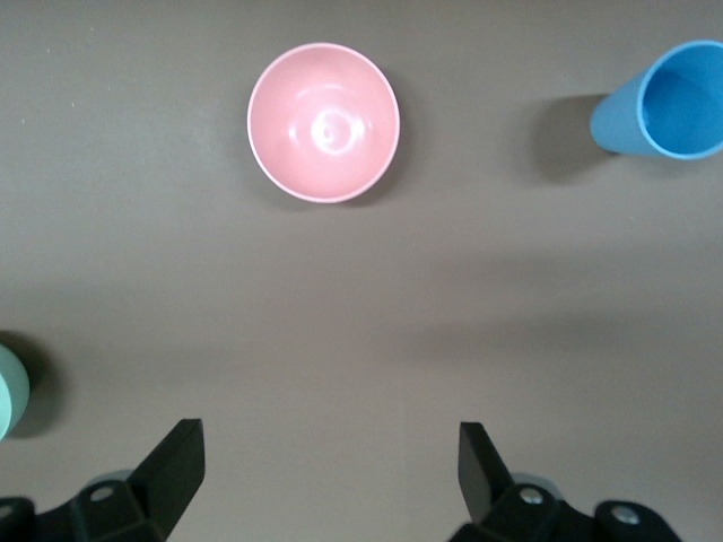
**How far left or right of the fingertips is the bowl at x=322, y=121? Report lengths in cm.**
2.8 centimeters to the left

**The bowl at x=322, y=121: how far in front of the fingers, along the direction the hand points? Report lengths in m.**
around 0.292 meters

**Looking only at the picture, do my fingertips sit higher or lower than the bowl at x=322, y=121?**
lower

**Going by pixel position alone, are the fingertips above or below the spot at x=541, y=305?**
below

